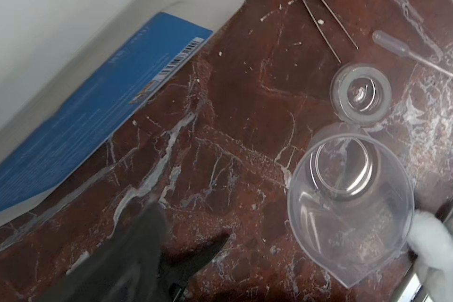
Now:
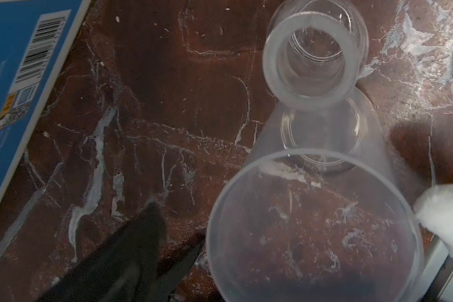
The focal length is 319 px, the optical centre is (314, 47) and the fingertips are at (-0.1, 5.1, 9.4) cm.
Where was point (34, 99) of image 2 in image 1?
[151, 91]
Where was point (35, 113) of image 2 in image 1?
[142, 102]
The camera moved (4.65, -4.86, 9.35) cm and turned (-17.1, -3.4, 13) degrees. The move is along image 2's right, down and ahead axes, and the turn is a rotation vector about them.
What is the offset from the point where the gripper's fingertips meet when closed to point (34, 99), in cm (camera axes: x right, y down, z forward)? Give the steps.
In image 1: (151, 91)
Lens distortion: small
Without the rotation = (151, 91) rotated by (17.1, 3.4, -13) degrees = (179, 28)
Shift in x = 179 − 34 = 145 px
Pixels from centre = 179 − 314 = -135 px
Depth = (focal length × move right − pixels from centre × move ahead) / shift = (319 × 4.65 − (-135) × 9.35) / 145 = (1483.35 − (-1262.25)) / 145 = 2745.6 / 145 = 18.9 cm
Right of the camera ≈ -16.7 cm
Down from the camera ≈ 2.9 cm
From the fingertips = (right, down, depth) − fingertips = (-16.7, 2.9, 18.9) − (-0.1, 5.1, 9.4) = (-16.6, -2.2, 9.5) cm
Is that point where the fingertips would close? no
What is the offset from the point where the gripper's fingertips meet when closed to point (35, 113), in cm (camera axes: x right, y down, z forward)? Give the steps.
In image 1: (142, 102)
Lens distortion: small
Without the rotation = (142, 102) rotated by (17.1, 3.4, -13) degrees = (174, 40)
Shift in x = 174 − 35 = 139 px
Pixels from centre = 174 − 314 = -140 px
Depth = (focal length × move right − pixels from centre × move ahead) / shift = (319 × 4.65 − (-140) × 9.35) / 139 = (1483.35 − (-1309)) / 139 = 2792.35 / 139 = 20.1 cm
Right of the camera ≈ -17.7 cm
Down from the camera ≈ 3.9 cm
From the fingertips = (right, down, depth) − fingertips = (-17.7, 3.9, 20.1) − (-0.1, 5.1, 9.4) = (-17.6, -1.2, 10.7) cm
Is that point where the fingertips would close? no
